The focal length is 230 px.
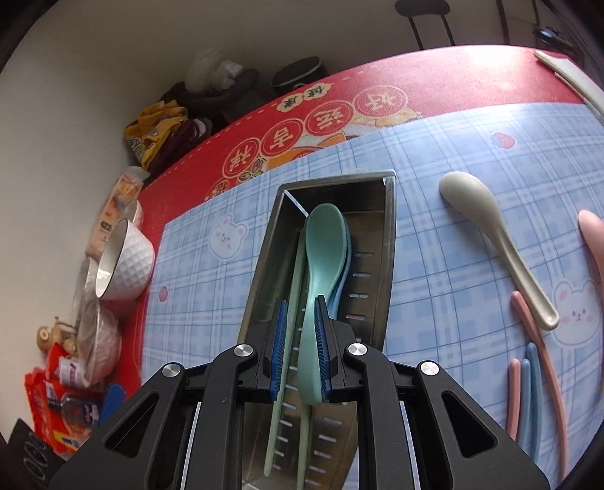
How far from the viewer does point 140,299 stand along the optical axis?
0.328 metres

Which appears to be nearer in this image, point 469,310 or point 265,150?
point 469,310

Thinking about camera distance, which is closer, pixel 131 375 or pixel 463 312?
pixel 463 312

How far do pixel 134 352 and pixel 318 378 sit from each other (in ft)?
1.081

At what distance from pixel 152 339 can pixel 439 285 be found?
0.347m

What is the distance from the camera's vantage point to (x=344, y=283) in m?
0.172

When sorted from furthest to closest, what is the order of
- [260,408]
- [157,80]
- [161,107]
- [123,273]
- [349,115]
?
[157,80] → [161,107] → [123,273] → [349,115] → [260,408]

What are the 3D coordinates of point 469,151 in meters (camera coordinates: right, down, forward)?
(0.157, -0.091, 0.157)

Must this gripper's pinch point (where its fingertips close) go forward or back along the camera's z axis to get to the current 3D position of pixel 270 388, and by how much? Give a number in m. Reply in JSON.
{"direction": "back", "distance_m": 0.067}

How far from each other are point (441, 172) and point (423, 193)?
2.9cm

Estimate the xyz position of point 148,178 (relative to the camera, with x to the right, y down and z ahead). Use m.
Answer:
(-0.459, -0.222, 0.587)

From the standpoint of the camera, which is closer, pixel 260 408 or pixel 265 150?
pixel 260 408

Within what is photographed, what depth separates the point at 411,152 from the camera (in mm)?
188

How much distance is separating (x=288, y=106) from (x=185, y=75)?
90.1 centimetres

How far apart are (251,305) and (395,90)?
0.304 m

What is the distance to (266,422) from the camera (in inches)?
5.93

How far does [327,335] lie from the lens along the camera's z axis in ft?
0.284

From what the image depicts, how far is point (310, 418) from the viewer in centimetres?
13.9

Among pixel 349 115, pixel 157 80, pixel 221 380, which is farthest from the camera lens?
pixel 157 80

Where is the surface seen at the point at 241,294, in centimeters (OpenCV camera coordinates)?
(-5.5, 4.3, 21.8)

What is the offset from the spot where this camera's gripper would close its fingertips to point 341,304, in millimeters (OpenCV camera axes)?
(31, 3, 38)

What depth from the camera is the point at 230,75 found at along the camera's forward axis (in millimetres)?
661

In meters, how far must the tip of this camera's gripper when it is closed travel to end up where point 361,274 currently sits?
0.065

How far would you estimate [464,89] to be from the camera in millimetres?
180

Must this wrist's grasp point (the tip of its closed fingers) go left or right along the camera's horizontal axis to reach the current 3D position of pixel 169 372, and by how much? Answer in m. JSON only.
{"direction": "left", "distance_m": 0.044}

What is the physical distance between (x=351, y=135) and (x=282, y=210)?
0.132 meters

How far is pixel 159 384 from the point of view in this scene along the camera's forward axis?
55 mm
